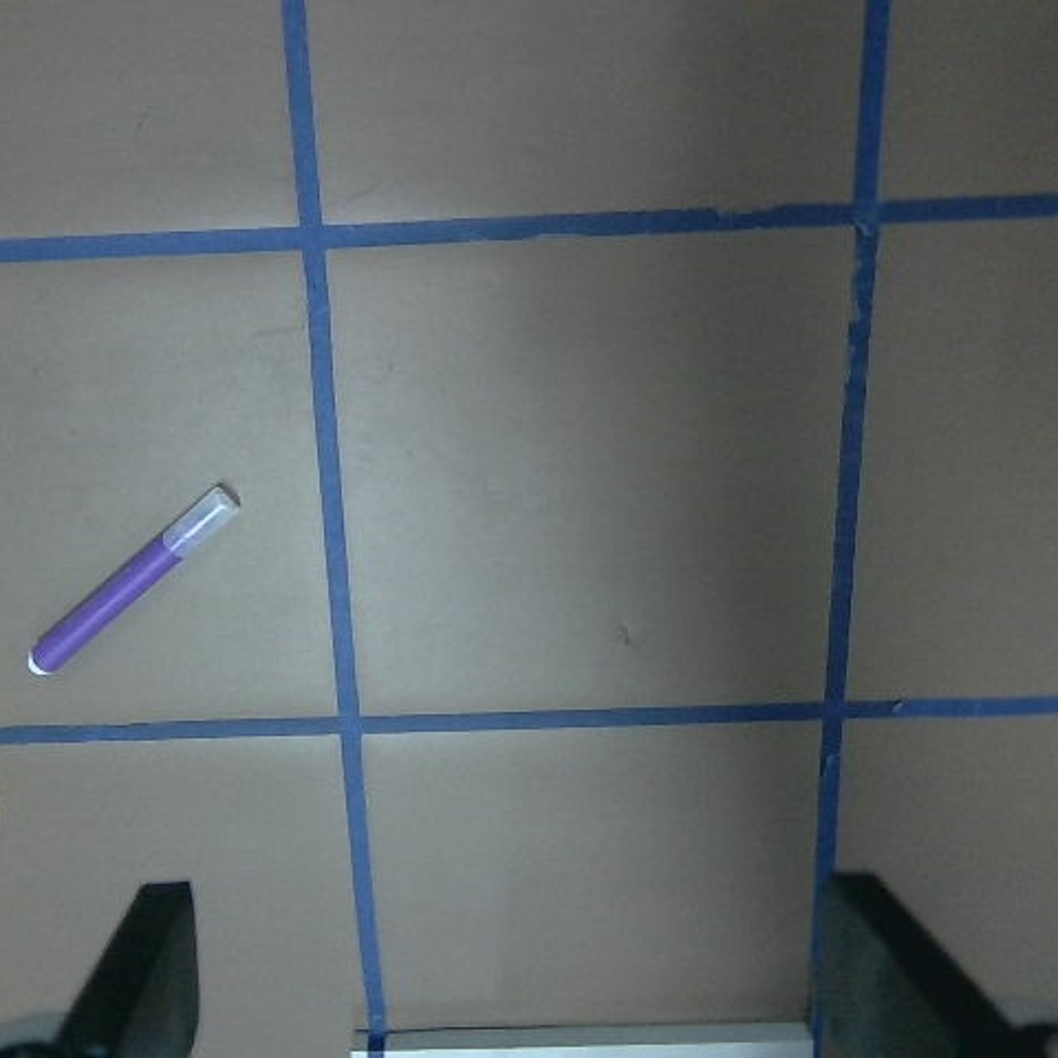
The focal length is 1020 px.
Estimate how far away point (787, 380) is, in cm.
46.0
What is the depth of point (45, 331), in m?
0.465
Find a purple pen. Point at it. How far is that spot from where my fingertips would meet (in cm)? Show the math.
Where the fingertips would meet: pixel (502, 899), depth ≈ 16.0 cm
Purple pen: pixel (164, 552), depth ≈ 48.9 cm
Ahead = object depth - fingertip depth = 48.9 - 16.0 = 32.9 cm
Right of the fingertips ≈ -13.6 cm
Down from the fingertips ≈ -4.8 cm
Straight-line distance = √(ahead² + right² + down²) = √(32.9² + (-13.6)² + (-4.8)²) = 35.9 cm
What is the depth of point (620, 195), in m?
0.440
